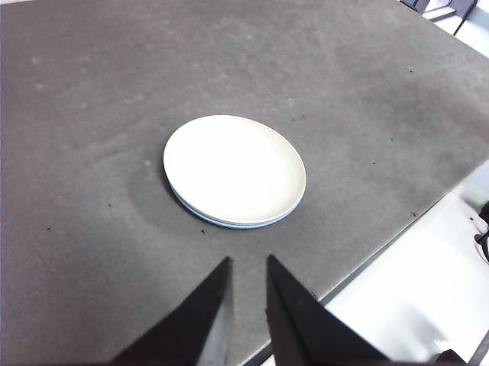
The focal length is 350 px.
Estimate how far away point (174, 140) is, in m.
0.51
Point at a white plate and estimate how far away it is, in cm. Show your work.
Pixel: (233, 169)
Edges: (164, 171), (305, 171)
Size in the image = 305 − 164 = 141 px
Actual size ≈ 20.5 cm
Depth = focal length × actual size ÷ size in the image = 350 × 20.5 ÷ 141 = 50.9 cm
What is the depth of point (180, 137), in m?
0.52
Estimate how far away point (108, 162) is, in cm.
48.7
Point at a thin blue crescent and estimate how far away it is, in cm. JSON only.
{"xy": [201, 216], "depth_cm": 45.4}
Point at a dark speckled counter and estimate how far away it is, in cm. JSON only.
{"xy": [92, 114], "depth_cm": 53.6}
